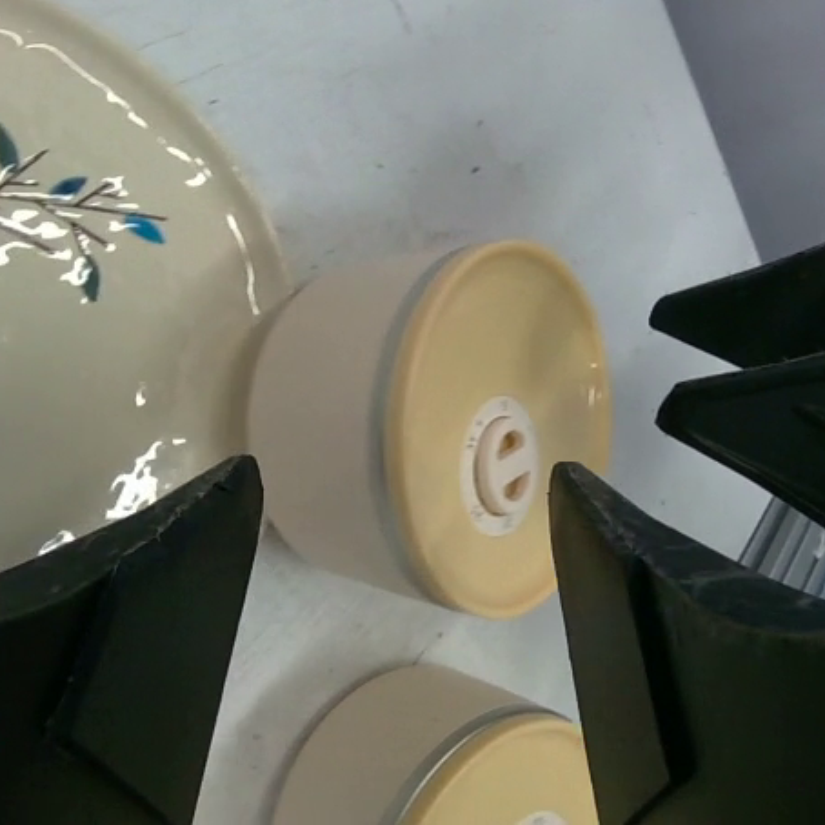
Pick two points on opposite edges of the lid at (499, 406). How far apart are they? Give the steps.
Physical size: about 10.9 cm
Edges: (479, 613), (516, 241)
Apparent size = sqrt((516 - 479)^2 + (613 - 241)^2) = 374 px
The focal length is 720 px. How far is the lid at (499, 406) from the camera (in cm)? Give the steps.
Depth = focal length * physical size / apparent size = 720 * 10.9 / 374 = 21.0 cm
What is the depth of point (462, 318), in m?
0.199
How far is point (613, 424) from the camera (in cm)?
37.4
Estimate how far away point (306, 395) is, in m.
0.205
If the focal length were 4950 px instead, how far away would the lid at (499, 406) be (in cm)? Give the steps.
Depth = focal length * physical size / apparent size = 4950 * 10.9 / 374 = 144.3 cm
